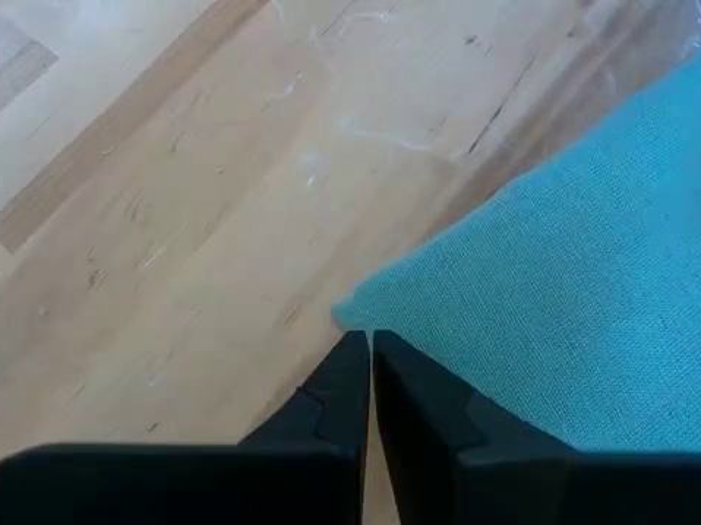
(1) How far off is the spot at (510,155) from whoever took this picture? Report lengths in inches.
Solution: The spot at (510,155) sits about 6 in away.
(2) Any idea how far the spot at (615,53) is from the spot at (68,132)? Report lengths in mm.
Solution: It's about 177 mm.
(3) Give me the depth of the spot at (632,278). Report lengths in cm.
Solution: That's 13 cm.
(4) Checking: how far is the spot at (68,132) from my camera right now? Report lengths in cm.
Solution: I'd estimate 15 cm.
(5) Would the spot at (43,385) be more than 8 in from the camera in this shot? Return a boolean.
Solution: false
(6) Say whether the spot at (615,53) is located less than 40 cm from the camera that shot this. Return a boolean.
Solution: true
